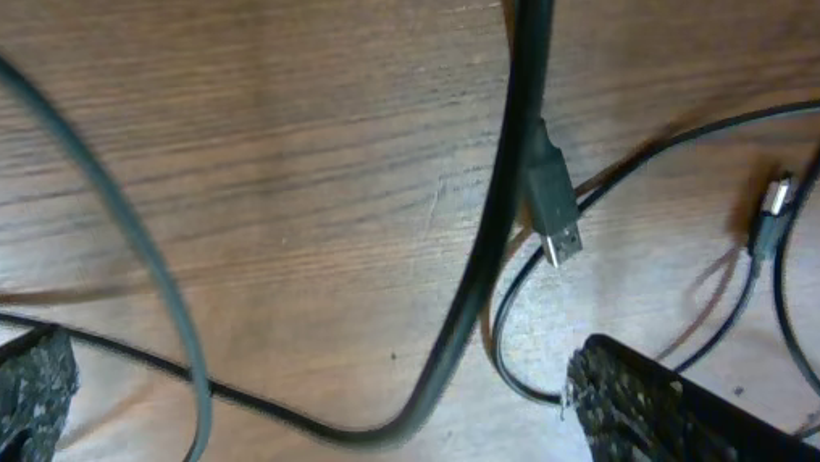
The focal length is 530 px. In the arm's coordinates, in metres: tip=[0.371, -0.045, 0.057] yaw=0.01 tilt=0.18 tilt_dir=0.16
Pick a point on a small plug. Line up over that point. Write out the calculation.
Small plug: at (548, 178)
Spot straight below the gripper: (292, 192)
Error right in the picture: about 0.080 m
Error up in the picture: about 0.000 m
Picture right, in the arm's axes = (cos(yaw), sin(yaw)) = (cos(0.01), sin(0.01)) = (1.000, 0.010)
Picture up, in the arm's axes = (-sin(yaw), cos(yaw)) = (-0.010, 1.000)
Move = error right * picture right + error up * picture up = 0.080 * (1.000, 0.010) + 0.000 * (-0.010, 1.000) = (0.080, 0.001) m
New position = tip + move = (0.371, -0.045) + (0.080, 0.001) = (0.451, -0.044) m
Length of the move = sqrt(0.080^2 + 0.001^2) = 0.080 m
Already lined up (within 0.02 m)? 0.080 >= 0.02, so no
